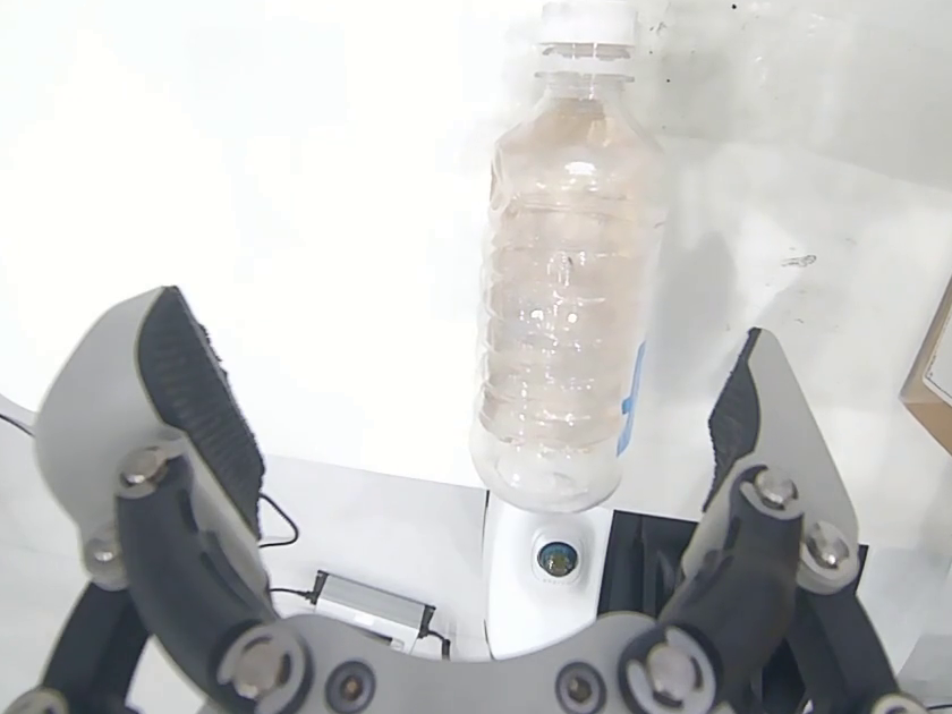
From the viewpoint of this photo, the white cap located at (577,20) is 15.8 cm away.
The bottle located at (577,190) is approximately 5.8 cm in width.
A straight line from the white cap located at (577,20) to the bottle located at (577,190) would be 5.0 cm long.
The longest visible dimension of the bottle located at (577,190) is 17.7 cm.
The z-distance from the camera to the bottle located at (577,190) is 17.0 cm.
